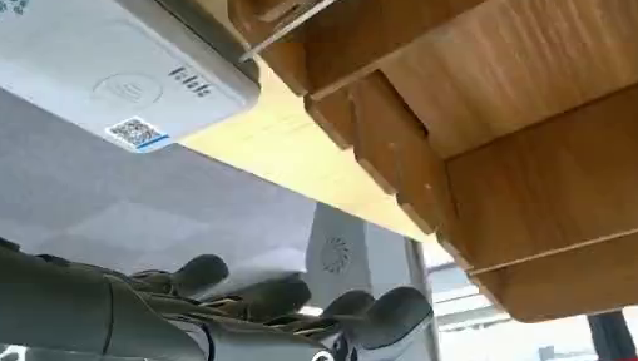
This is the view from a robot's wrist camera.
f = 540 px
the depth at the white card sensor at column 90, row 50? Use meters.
Approx. 0.216m
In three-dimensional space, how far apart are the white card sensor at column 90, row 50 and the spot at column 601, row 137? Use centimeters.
Approx. 20.0cm
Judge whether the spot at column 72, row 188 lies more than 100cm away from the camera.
Yes
